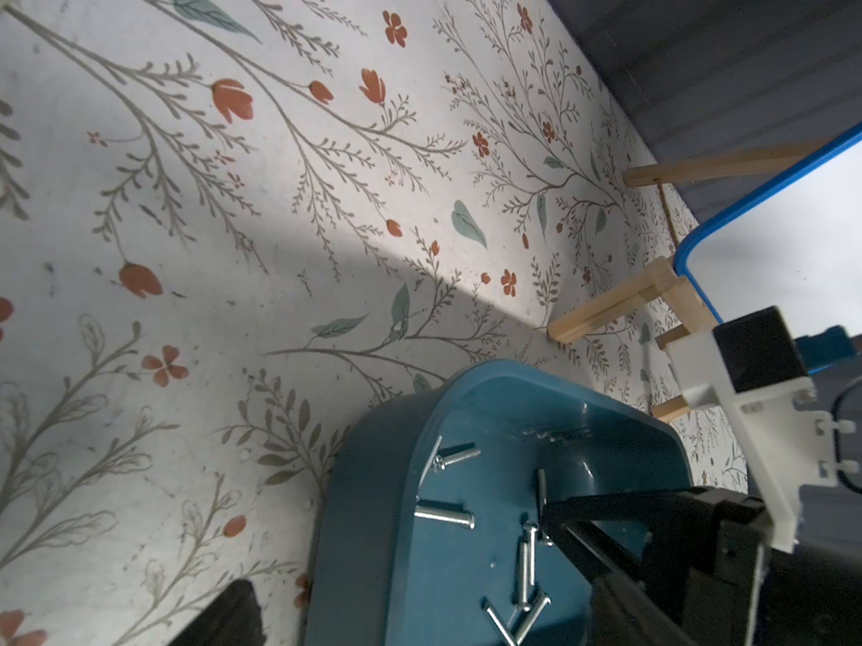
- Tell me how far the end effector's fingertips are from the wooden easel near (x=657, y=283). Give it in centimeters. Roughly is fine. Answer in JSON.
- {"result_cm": 20}
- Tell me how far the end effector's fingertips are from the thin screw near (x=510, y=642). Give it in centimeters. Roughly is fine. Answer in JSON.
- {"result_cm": 15}
